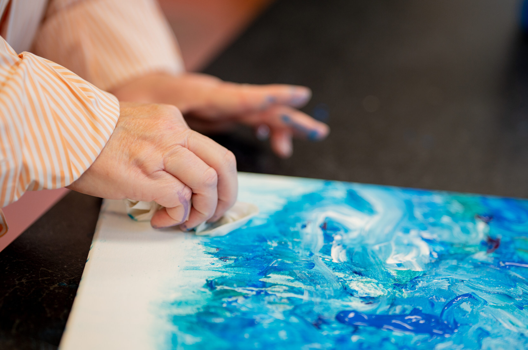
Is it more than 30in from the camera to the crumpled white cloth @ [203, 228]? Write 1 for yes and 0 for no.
0
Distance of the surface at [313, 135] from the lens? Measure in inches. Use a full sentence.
The surface at [313, 135] sits 24.7in from the camera.
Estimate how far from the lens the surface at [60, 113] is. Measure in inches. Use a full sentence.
From where the picture was taken, the surface at [60, 113] is about 15.3in away.
